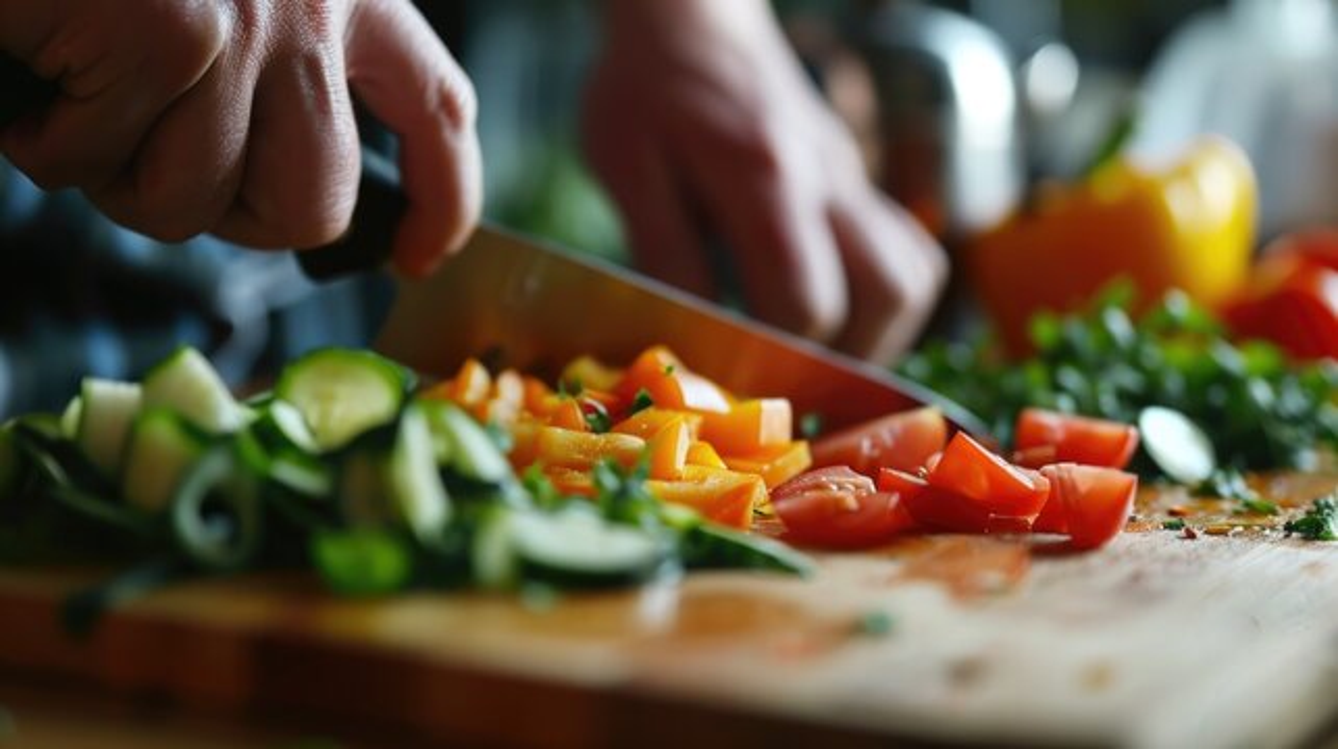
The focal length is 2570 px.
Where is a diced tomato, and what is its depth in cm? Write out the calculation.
Location: (839, 510)
Edge pixels: (773, 500), (914, 523)
Size in the image = √((914 - 773)² + (523 - 500)²) = 143 px
Real size ≈ 3.1 cm
Depth = focal length × real size / size in the image = 2570 × 3.1 / 143 = 55.7 cm
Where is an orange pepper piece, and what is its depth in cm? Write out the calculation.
Location: (714, 494)
Edge pixels: (646, 483), (764, 502)
Size in the image = √((764 - 646)² + (502 - 483)²) = 120 px
Real size ≈ 2.6 cm
Depth = focal length × real size / size in the image = 2570 × 2.6 / 120 = 55.7 cm
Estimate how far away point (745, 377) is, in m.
0.68
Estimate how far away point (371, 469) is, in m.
0.50
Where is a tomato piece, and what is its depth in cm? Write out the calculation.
Location: (885, 442)
Edge pixels: (814, 456), (945, 429)
Size in the image = √((945 - 814)² + (456 - 429)²) = 134 px
Real size ≈ 3.4 cm
Depth = focal length × real size / size in the image = 2570 × 3.4 / 134 = 65.2 cm
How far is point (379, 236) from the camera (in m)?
0.65
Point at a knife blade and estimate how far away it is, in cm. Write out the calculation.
Location: (619, 325)
Edge pixels: (398, 283), (981, 425)
Size in the image = √((981 - 398)² + (425 - 283)²) = 600 px
Real size ≈ 15.9 cm
Depth = focal length × real size / size in the image = 2570 × 15.9 / 600 = 68.1 cm
